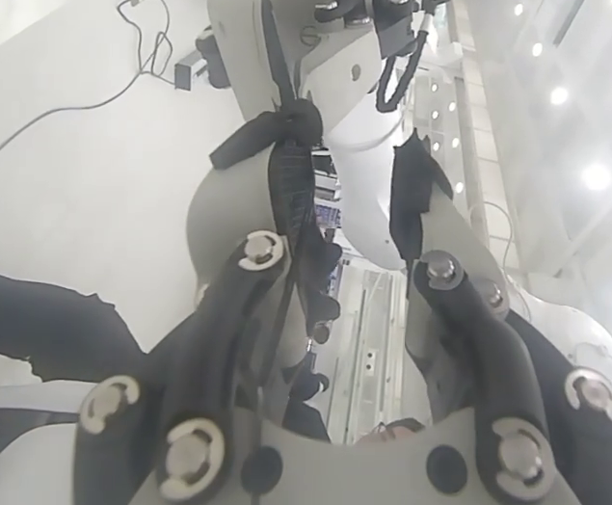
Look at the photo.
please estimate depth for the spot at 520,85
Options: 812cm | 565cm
565cm
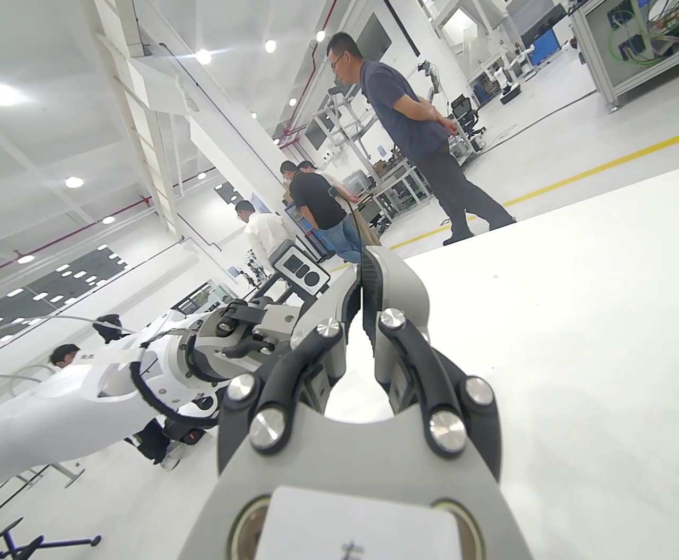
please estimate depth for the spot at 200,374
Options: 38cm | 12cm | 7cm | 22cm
22cm
